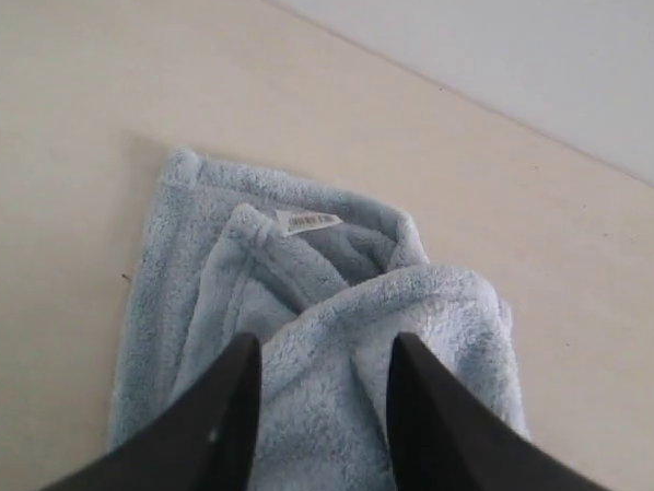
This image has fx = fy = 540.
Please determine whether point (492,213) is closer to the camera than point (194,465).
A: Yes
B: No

B

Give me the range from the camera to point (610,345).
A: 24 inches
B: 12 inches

B

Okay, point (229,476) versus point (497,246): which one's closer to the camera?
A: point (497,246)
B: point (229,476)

B

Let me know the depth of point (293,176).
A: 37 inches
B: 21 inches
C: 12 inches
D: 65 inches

C

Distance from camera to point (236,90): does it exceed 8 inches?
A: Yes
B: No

A

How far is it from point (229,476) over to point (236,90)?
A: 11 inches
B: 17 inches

A

